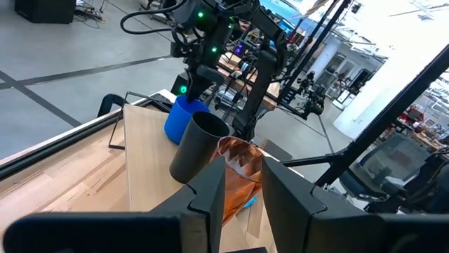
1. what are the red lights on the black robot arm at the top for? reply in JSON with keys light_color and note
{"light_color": "green", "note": "The lights visible on the arm are green, not red, and the photo doesn't show what they're for."}
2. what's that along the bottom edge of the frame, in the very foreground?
It's the black gripper that the camera is mounted with.
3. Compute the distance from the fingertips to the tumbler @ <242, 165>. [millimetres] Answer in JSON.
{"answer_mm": 241}
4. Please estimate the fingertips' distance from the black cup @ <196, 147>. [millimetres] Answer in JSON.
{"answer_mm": 291}
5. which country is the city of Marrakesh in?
Morocco
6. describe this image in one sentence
A tilted wrist-camera view of a wooden workbench with a few containers and a shiny orange-brown item on it, a black robot arm behind them, and an office or lab space in the background.
